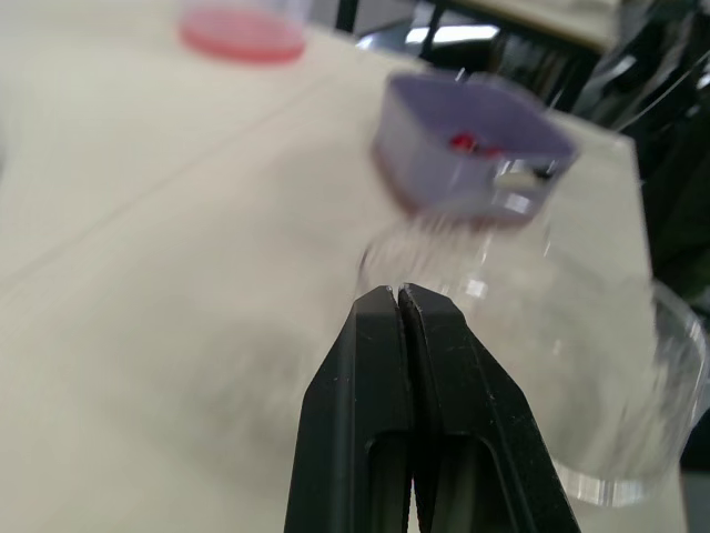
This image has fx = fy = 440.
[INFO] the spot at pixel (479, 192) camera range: 34 centimeters.
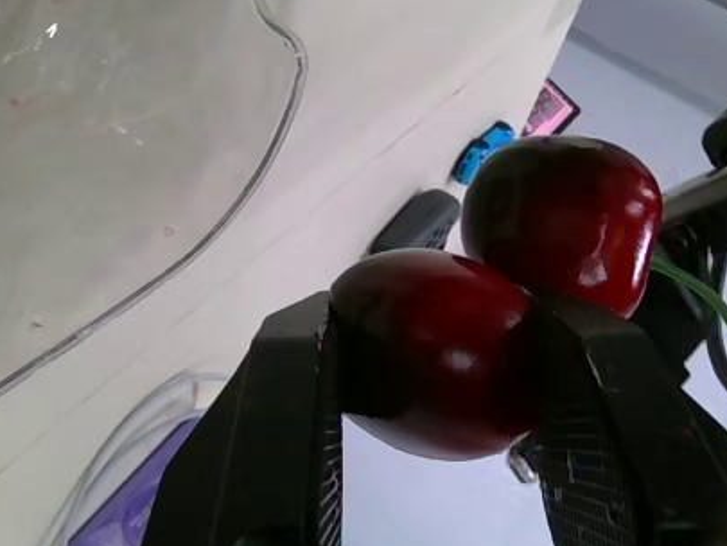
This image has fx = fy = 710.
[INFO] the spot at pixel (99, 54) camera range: 21 centimeters.
